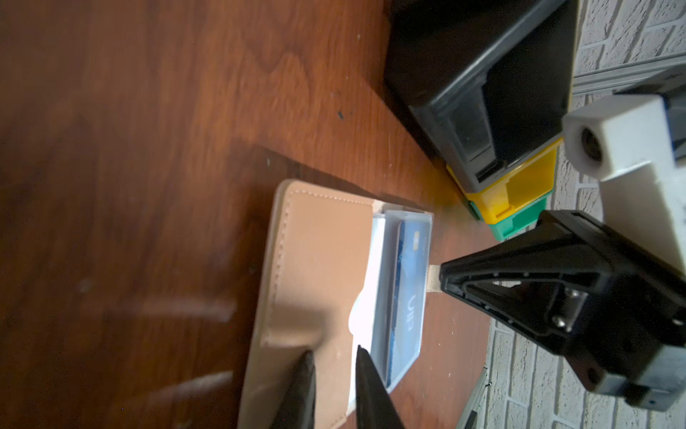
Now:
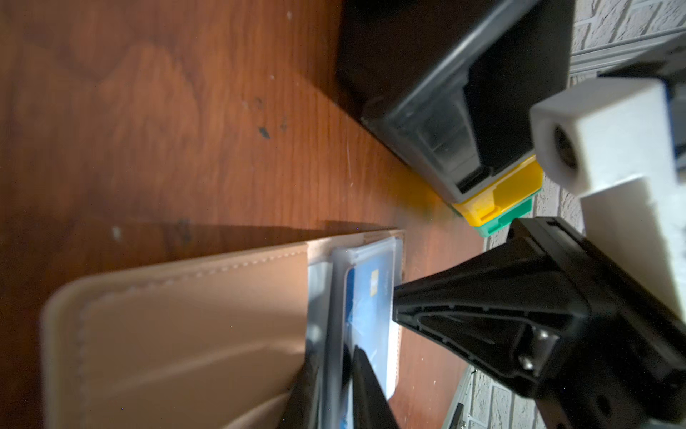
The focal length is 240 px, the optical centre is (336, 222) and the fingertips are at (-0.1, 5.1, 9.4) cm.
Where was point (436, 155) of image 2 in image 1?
[460, 142]
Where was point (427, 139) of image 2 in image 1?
[454, 127]
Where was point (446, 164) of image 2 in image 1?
[467, 152]
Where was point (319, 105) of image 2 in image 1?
[372, 101]
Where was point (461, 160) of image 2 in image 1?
[479, 150]
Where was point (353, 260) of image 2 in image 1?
[403, 217]
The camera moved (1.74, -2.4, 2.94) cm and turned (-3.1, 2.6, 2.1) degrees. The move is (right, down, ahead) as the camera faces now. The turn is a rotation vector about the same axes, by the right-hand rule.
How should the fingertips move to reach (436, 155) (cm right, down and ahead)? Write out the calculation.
In image 1: (460, 142)
Lens distortion: small
Without the rotation = (460, 142) rotated by (3.1, -2.6, -2.1) degrees = (446, 125)
Parallax in y = 125 - 155 = -30 px
Pixels from centre = 125 - 222 = -97 px
Depth = (focal length · move down - pixels from centre · move ahead) / parallax = (240 · (-2.4) - (-97) · 2.94) / (-30) = (-576 - (-285.18)) / (-30) = -290.82 / (-30) = 9.7 cm
Right of the camera = (x - centre x) · depth / focal length = (436 - 336) · 9.7 / 240 = 4.0 cm
Down from the camera = (y - centre y) · depth / focal length = (155 - 222) · 9.7 / 240 = -2.7 cm
Offset = (right, down, depth) - fingertips = (4.0, -2.7, 9.7) - (-0.1, 5.1, 9.4) = (4.1, -7.8, 0.3) cm
Between the fingers? no
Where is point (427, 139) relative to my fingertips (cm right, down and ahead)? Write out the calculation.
In image 1: (454, 127)
Lens distortion: small
Without the rotation = (454, 127) rotated by (3.1, -2.6, -2.1) degrees = (440, 110)
Parallax in y = 110 - 139 = -29 px
Pixels from centre = 110 - 222 = -112 px
Depth = (focal length · move down - pixels from centre · move ahead) / parallax = (240 · (-2.4) - (-112) · 2.94) / (-29) = (-576 - (-329.28)) / (-29) = -246.72 / (-29) = 8.5 cm
Right of the camera ≈ 3.3 cm
Down from the camera ≈ -2.8 cm
Offset = (right, down, depth) - fingertips = (3.3, -2.8, 8.5) - (-0.1, 5.1, 9.4) = (3.4, -7.9, -0.9) cm
Between the fingers? no
